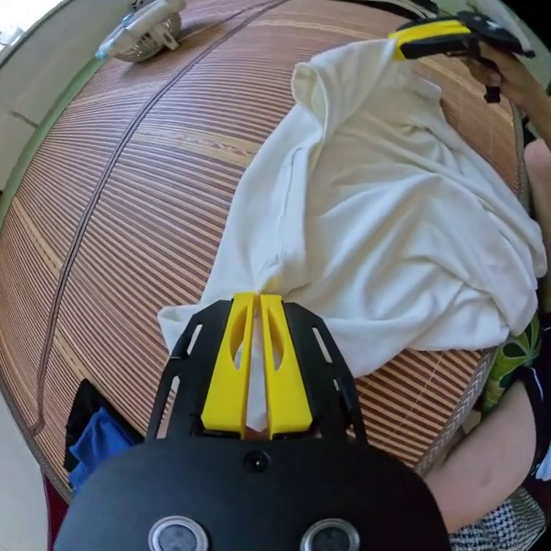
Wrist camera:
### Looking at this photo, is pixel (x=104, y=221) farther from the camera than pixel (x=428, y=286)? Answer yes or no.
yes

### Looking at this photo, is pixel (x=398, y=354) farther from the camera than pixel (x=159, y=365)? Answer yes or no.
no

### Looking at this photo, is pixel (x=96, y=347) farther from the camera than pixel (x=349, y=300)? Answer yes or no.
yes

### What's the distance from my viewpoint to pixel (x=428, y=212)?
about 259mm

